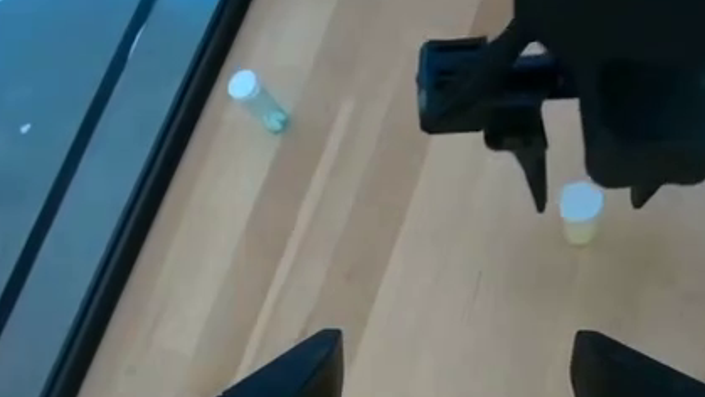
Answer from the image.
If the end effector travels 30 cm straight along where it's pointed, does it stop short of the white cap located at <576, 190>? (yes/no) No.
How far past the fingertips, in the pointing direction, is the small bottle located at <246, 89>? 374 mm more.
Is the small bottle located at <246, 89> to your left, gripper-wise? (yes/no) Yes.
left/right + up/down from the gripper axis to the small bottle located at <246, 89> The gripper should go 144 mm to the left and 42 mm up.
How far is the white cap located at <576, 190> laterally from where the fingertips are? Estimate: 96 mm to the right.
